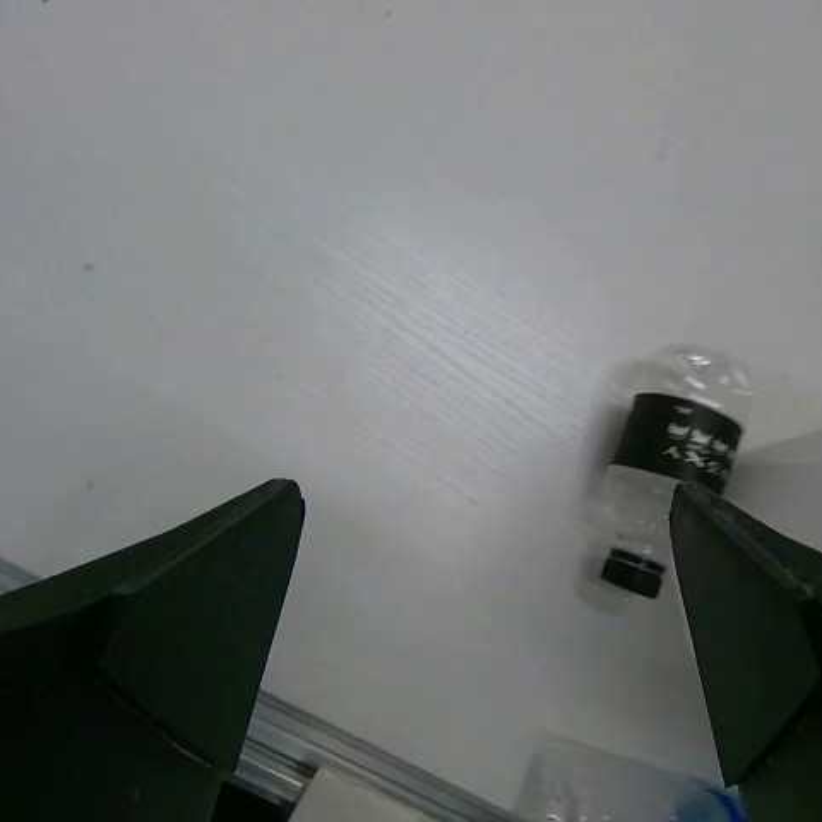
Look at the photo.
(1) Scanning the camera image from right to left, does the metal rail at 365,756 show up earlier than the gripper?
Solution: No.
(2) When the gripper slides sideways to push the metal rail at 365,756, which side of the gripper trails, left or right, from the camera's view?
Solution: Right.
